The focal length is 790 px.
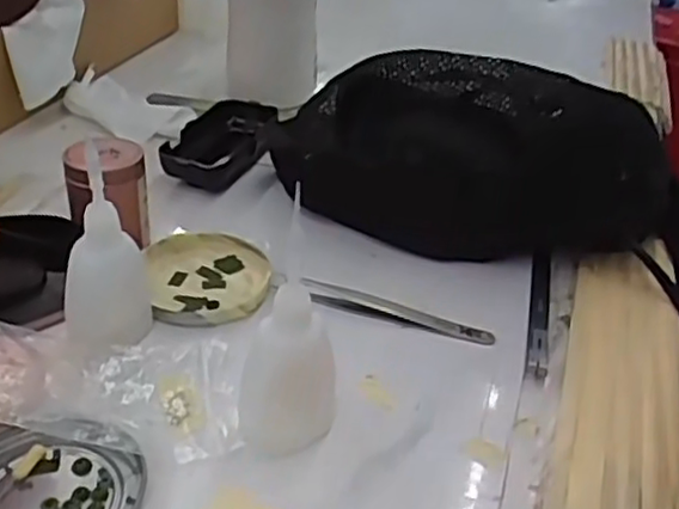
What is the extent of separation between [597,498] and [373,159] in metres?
0.224

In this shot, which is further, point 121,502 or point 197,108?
point 197,108

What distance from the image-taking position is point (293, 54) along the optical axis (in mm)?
660

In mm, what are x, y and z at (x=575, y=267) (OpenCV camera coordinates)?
(149, 8, 500)

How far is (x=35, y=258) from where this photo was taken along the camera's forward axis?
0.446 meters

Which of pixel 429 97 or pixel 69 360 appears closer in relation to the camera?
pixel 69 360

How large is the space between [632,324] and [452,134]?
5.96 inches

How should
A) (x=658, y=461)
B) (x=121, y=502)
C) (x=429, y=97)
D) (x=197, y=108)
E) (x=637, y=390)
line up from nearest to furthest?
1. (x=121, y=502)
2. (x=658, y=461)
3. (x=637, y=390)
4. (x=429, y=97)
5. (x=197, y=108)

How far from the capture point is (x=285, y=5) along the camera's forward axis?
2.063 feet

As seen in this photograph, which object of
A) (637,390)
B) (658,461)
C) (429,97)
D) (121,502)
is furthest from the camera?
(429,97)

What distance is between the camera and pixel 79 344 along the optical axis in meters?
0.386

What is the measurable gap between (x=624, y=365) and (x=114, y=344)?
264 millimetres

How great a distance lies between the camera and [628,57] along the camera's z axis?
0.839m

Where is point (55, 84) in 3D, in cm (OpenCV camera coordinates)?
(-21.8, -13.1, 60.9)

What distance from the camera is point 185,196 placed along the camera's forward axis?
0.554 m

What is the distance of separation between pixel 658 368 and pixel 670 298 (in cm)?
6.8

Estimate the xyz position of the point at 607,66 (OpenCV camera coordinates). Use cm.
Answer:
(28.3, -19.9, 83.8)

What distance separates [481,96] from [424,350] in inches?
6.74

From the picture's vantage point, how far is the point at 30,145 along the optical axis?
591 mm

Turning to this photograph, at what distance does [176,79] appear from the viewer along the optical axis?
0.707 m

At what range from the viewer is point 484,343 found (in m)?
0.435
